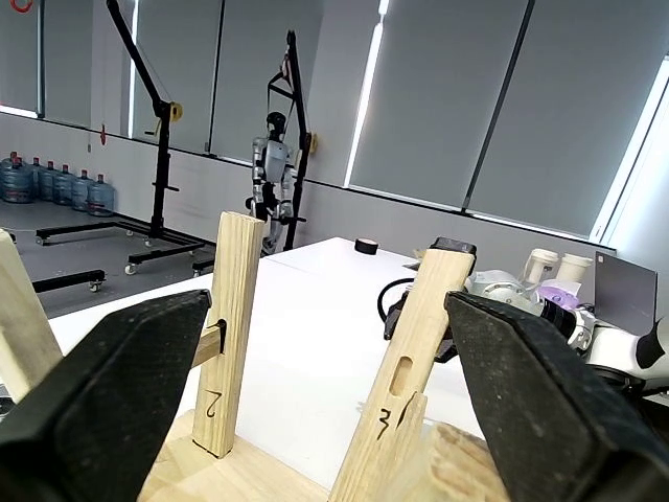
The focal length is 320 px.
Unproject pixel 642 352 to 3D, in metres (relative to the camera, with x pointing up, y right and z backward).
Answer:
(-0.090, 0.348, -0.356)

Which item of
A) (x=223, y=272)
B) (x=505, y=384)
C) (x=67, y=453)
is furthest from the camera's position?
(x=223, y=272)

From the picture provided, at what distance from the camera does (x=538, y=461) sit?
5.7 cm

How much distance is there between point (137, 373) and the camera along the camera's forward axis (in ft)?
0.209

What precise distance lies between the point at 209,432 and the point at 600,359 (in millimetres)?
439

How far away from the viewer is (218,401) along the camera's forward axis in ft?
0.853

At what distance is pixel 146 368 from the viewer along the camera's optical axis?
0.067m

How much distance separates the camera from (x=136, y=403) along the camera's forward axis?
0.063 metres

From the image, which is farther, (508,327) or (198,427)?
(198,427)

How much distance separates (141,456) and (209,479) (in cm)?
23.2

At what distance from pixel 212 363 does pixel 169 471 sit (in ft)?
0.292

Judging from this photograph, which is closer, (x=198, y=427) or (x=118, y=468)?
(x=118, y=468)

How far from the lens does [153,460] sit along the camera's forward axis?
0.230ft

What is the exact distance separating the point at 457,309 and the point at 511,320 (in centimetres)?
2.3

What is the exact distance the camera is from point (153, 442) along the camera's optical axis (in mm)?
69

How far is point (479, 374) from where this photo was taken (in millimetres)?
78

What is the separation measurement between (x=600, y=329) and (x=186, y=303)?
1.599 ft

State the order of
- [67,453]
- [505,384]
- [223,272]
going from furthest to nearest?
[223,272], [505,384], [67,453]

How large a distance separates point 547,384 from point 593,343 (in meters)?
0.441

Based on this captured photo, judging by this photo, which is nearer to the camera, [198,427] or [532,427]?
[532,427]

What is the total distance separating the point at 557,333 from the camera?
6.8cm

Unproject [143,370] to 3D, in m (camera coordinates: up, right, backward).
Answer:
(-0.020, -0.039, -0.066)

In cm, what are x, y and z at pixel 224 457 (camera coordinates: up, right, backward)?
(-15.6, -9.4, -27.1)
